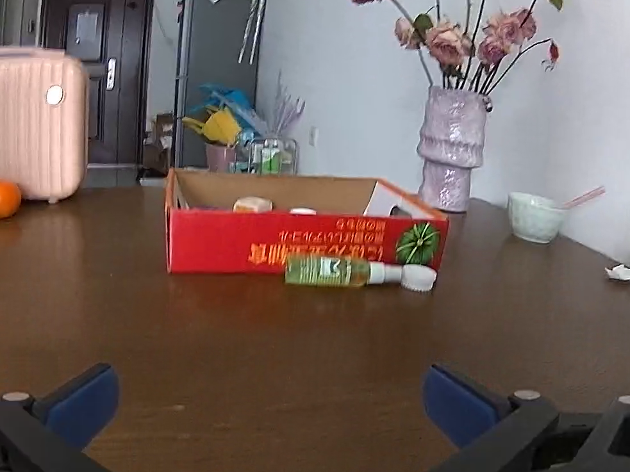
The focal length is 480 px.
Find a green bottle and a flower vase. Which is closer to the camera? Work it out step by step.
Green bottle: at (320, 271), depth ≈ 47.8 cm
Flower vase: at (452, 141), depth ≈ 82.0 cm
Comparison: 47.8 < 82.0
Closer to the camera: green bottle
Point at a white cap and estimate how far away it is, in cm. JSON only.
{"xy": [420, 276], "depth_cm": 49.3}
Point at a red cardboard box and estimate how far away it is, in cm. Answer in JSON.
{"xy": [209, 236], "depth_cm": 47.7}
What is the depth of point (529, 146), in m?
0.886
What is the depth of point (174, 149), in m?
3.302
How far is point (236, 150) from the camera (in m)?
2.535
